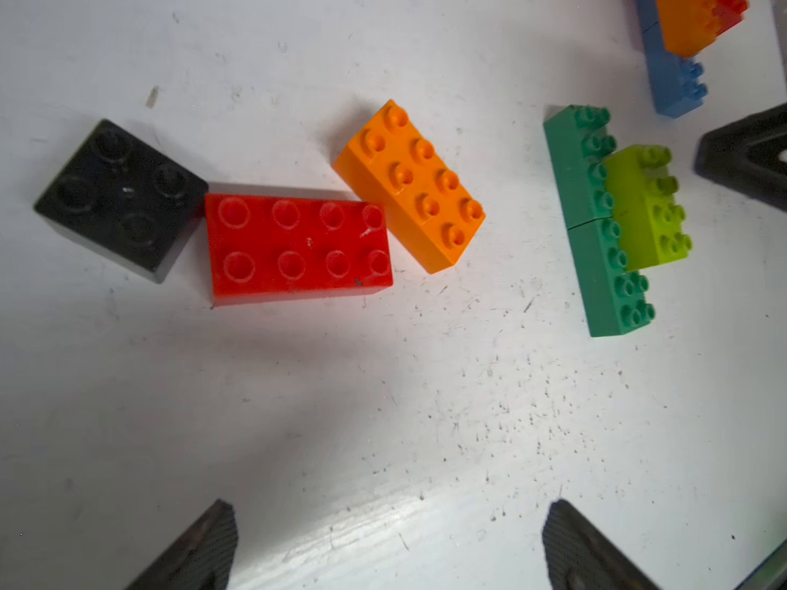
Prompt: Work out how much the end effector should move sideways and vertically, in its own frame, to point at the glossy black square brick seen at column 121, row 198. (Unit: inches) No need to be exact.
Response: 3 in to the left, 3 in up

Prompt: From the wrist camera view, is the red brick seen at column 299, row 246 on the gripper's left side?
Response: yep

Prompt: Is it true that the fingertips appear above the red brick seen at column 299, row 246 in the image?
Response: nope

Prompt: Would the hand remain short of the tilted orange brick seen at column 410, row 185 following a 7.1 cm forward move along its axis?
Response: yep

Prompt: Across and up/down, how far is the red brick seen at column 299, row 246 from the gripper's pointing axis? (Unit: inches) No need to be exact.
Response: 1 in to the left, 2 in up

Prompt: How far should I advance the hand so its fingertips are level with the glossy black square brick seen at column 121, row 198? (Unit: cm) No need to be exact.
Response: 4 cm

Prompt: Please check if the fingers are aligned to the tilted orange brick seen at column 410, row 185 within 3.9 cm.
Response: nope

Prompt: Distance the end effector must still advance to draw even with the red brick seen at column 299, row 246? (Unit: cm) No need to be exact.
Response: 6 cm

